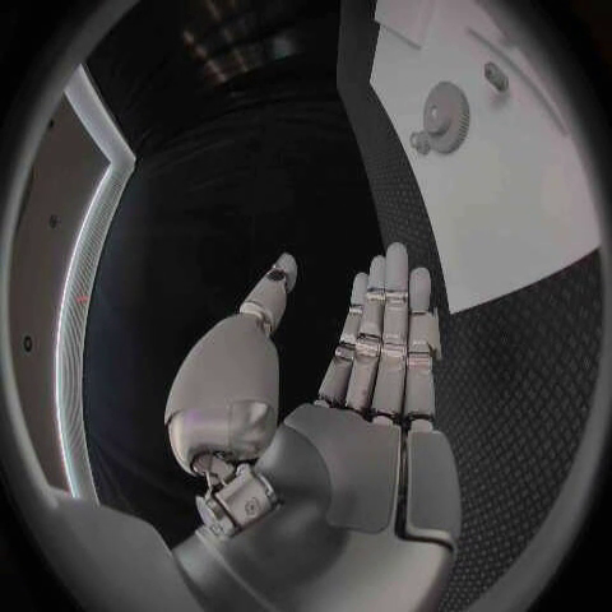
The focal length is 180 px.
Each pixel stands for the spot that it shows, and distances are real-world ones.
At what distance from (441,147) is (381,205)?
170 mm

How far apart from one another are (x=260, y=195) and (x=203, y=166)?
44.1 cm

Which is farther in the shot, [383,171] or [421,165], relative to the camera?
[383,171]

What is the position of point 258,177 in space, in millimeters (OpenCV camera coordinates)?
(-234, -480, 700)

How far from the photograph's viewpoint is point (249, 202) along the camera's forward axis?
2.181 ft

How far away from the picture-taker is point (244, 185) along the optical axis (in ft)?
2.259

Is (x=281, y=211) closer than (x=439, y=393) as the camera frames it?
No

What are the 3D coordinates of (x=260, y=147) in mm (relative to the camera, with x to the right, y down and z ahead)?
(-255, -681, 753)

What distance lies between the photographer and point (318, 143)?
0.768 m

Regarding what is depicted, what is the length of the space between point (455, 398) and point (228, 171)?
3.330 feet

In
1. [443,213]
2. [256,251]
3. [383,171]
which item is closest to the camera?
[443,213]

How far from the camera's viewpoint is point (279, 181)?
2.276 feet

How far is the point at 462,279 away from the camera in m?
0.126

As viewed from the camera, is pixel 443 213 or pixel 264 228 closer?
pixel 443 213

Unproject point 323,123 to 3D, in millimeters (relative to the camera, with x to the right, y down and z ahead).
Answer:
(87, -891, 822)

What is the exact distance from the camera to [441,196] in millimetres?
135

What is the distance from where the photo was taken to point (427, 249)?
17.7 cm

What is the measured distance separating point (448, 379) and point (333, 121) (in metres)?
1.191

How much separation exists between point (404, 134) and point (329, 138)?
0.833 metres

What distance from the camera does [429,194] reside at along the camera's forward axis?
151 millimetres

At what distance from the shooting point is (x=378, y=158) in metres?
0.261

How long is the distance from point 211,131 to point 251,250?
0.881 metres

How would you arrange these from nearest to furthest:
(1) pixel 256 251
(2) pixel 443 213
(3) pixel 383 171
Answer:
(2) pixel 443 213 → (3) pixel 383 171 → (1) pixel 256 251
